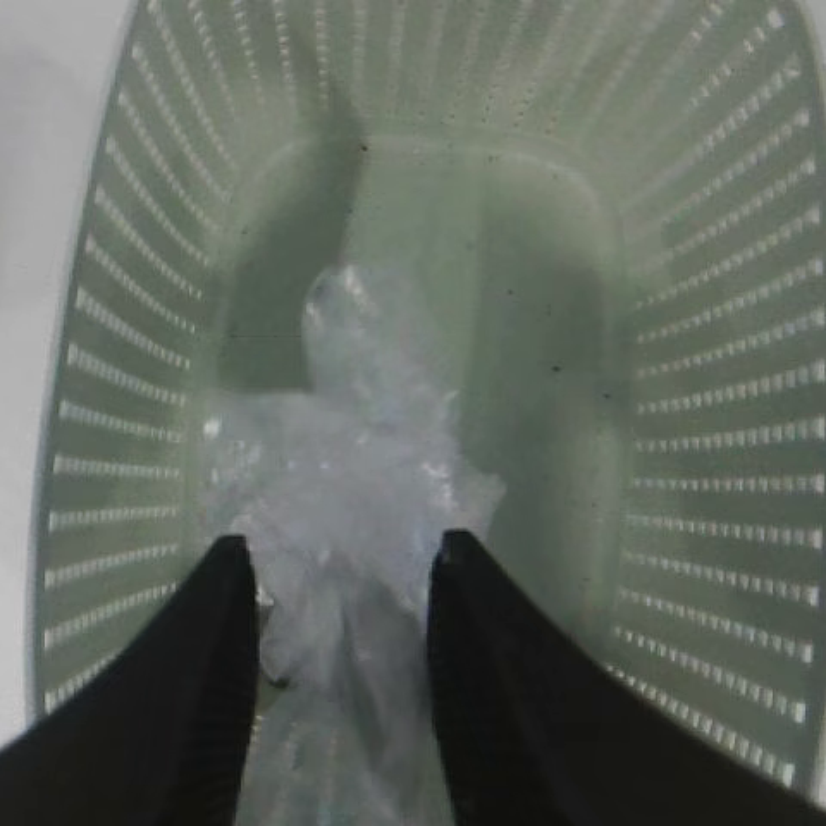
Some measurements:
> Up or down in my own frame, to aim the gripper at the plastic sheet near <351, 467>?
Down
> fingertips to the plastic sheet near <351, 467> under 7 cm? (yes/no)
No
